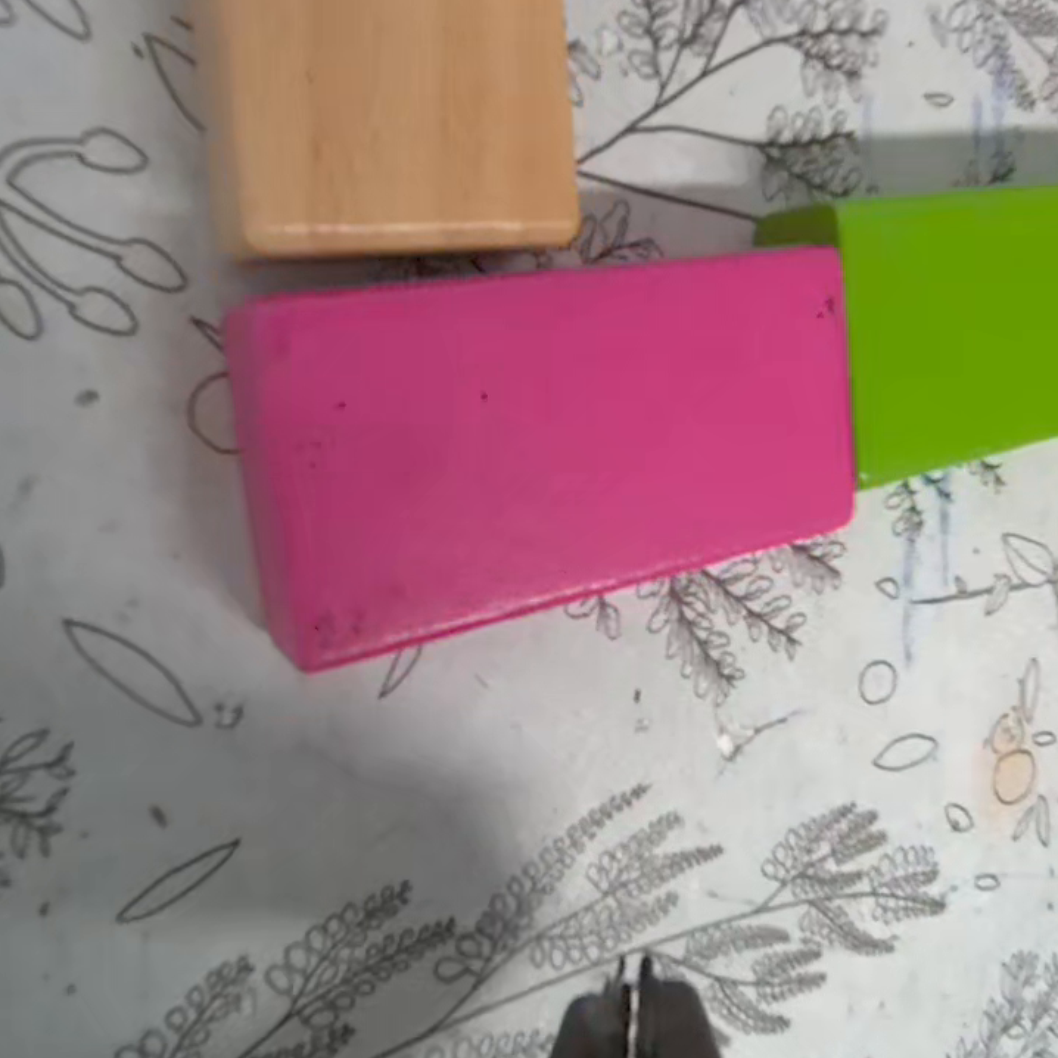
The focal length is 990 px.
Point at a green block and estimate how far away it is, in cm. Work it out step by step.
Position in the image: (1016, 316)
Edges: (960, 192), (1026, 442)
Size in pixels = √((1026 − 960)² + (442 − 192)²) = 259 px
Actual size ≈ 3.0 cm
Distance = focal length × actual size / size in pixels = 990 × 3.0 / 259 = 11.5 cm
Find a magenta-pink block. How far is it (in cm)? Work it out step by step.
Position in the image: (515, 444)
Edges: (528, 274), (574, 598)
Size in pixels = √((574 − 528)² + (598 − 274)²) = 327 px
Actual size ≈ 2.7 cm
Distance = focal length × actual size / size in pixels = 990 × 2.7 / 327 = 8.2 cm
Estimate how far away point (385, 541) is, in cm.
8.2
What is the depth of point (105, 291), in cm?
8.3
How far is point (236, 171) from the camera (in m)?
0.076
